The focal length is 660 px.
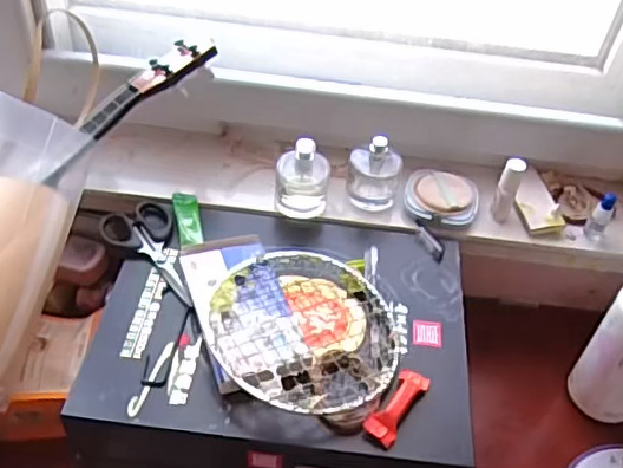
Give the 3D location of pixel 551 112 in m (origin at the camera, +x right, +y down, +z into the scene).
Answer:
(0.251, -0.126, 0.694)

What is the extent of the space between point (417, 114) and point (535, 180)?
14.4cm

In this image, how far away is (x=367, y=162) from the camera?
66.4 cm

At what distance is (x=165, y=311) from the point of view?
1.878ft

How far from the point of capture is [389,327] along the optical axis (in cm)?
57.1

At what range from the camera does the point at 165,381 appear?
0.522 metres

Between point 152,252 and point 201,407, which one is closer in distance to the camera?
point 201,407

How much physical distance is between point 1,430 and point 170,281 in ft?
0.676

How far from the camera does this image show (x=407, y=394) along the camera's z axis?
20.31 inches

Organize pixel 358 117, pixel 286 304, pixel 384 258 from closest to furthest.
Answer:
1. pixel 286 304
2. pixel 384 258
3. pixel 358 117

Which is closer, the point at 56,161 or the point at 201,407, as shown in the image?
the point at 201,407

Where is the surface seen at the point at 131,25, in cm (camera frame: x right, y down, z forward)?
(-18.1, -20.9, 66.8)

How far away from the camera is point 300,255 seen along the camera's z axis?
598mm

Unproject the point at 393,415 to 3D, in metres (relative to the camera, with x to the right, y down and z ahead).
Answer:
(0.062, 0.136, 0.499)

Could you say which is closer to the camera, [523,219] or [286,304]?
[286,304]

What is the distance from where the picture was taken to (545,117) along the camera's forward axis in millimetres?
700

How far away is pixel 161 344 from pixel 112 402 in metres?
0.063

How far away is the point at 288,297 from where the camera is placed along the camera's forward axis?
567 mm

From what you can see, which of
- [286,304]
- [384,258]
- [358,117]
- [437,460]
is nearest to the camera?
[437,460]

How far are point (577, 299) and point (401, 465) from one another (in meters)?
0.364

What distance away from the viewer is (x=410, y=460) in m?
0.495

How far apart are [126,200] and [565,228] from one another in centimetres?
44.2

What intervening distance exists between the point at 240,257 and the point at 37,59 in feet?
0.936
